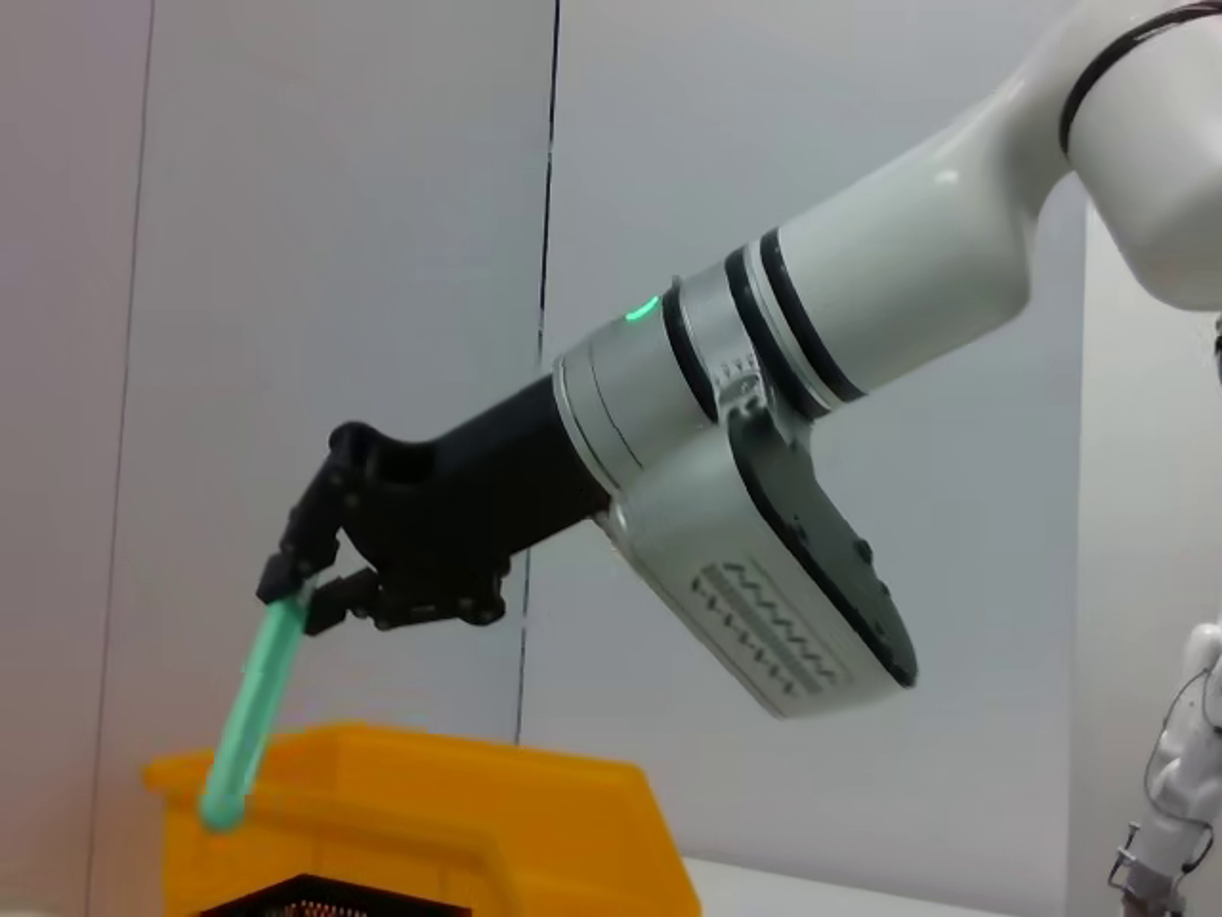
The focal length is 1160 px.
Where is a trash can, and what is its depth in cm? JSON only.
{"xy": [421, 822], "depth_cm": 45.6}
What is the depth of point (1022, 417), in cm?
79.5
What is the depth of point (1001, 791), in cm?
78.1
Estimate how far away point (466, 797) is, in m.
0.590
